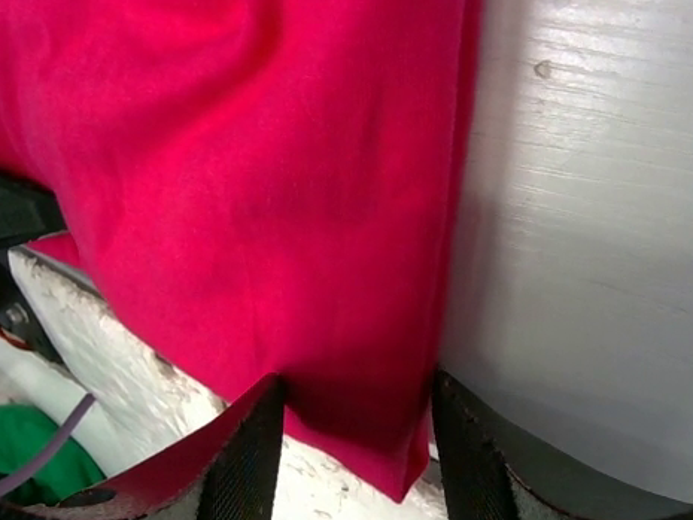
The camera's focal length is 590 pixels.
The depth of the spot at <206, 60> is 4.9 inches.
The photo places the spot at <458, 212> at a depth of 4.7 inches.
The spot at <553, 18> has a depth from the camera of 3.6 inches.
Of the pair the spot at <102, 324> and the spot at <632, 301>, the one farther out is the spot at <102, 324>.
